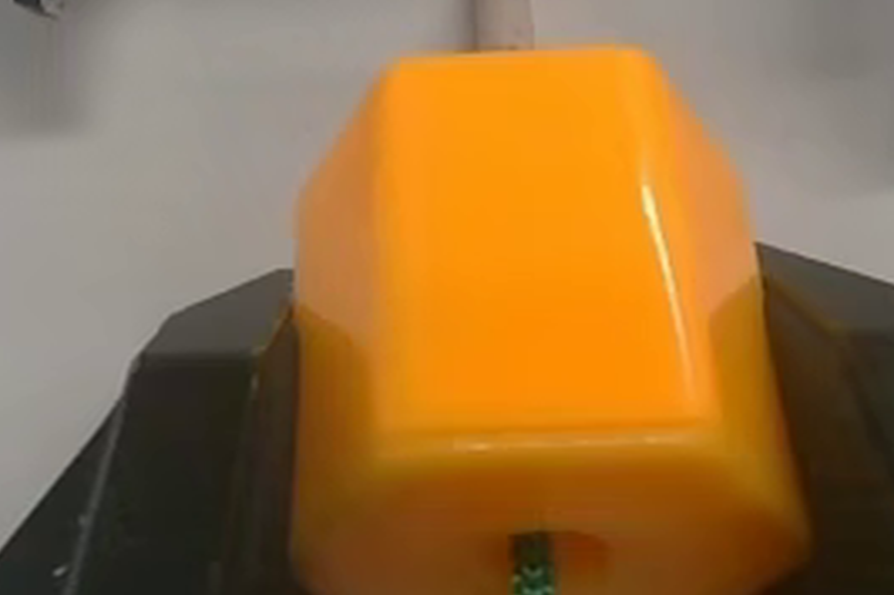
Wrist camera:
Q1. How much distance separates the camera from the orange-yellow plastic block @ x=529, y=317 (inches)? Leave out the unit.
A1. 3.0

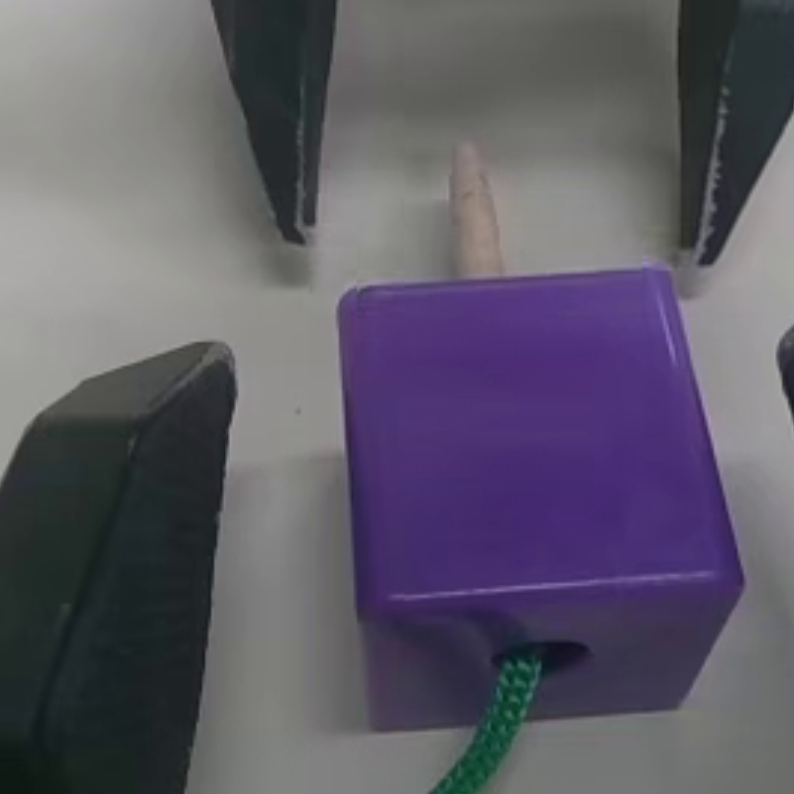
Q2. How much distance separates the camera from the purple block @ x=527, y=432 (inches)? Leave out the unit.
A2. 3.5

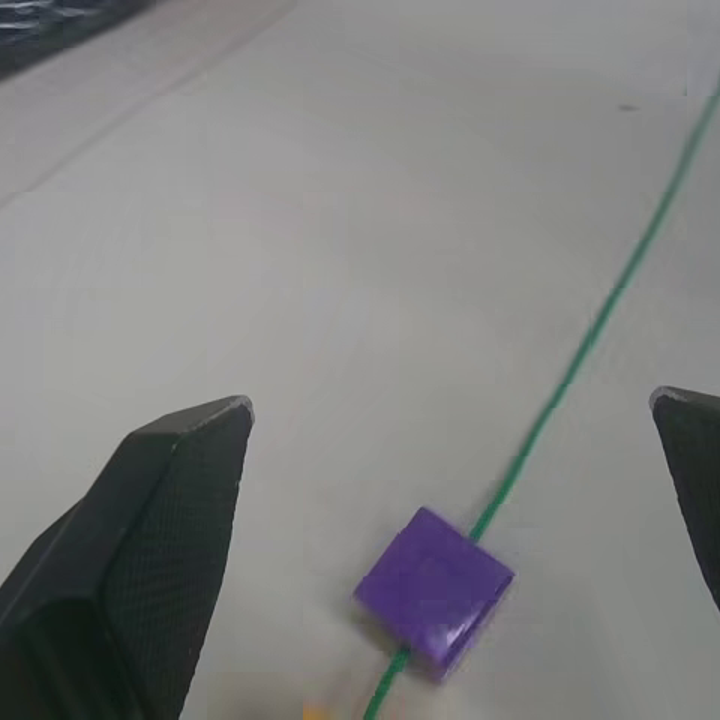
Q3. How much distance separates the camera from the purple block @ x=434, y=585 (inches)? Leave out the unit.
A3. 5.1

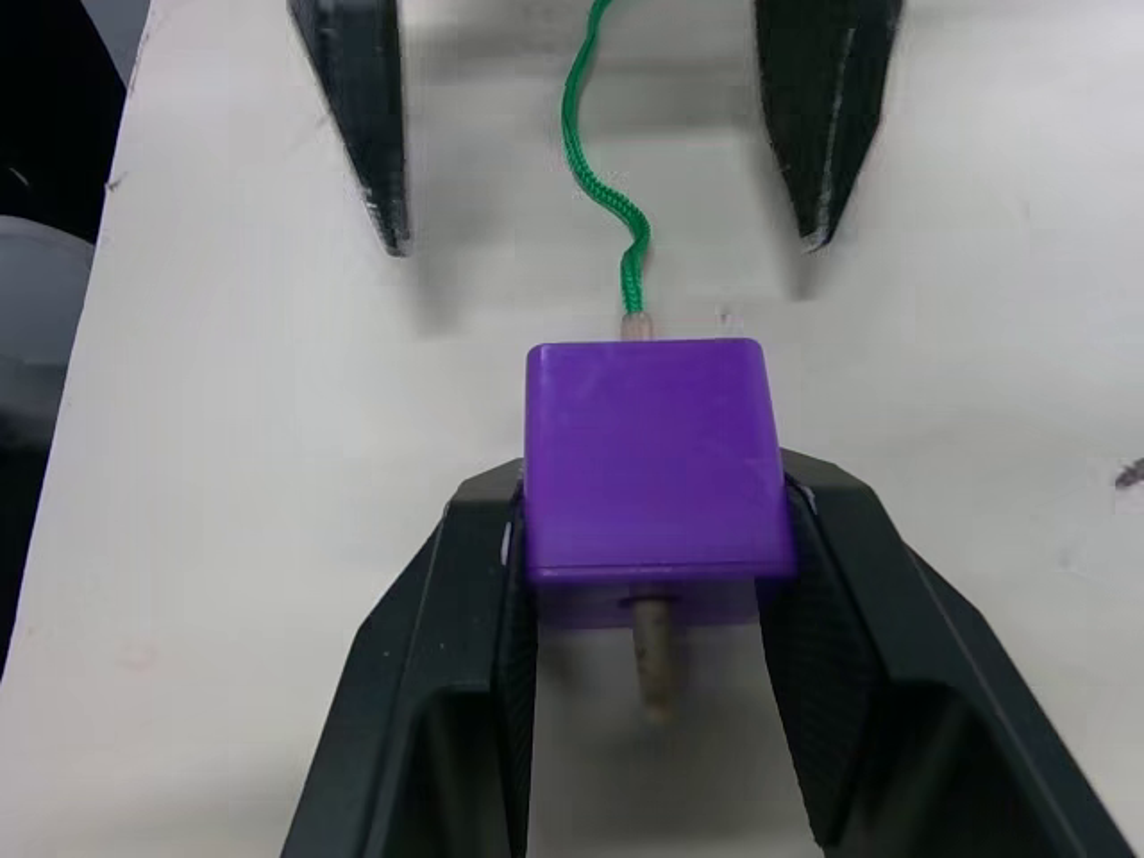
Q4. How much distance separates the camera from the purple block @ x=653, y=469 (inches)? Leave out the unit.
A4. 3.0

